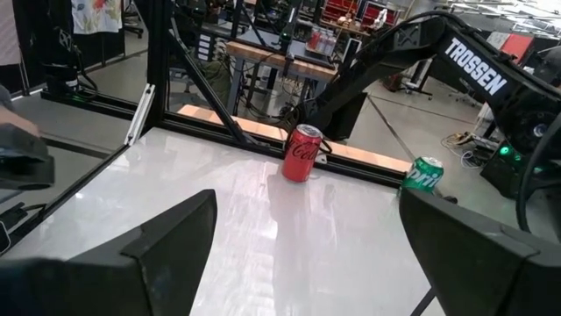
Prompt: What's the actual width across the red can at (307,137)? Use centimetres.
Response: 6.4

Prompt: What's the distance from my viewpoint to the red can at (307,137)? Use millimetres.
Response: 604

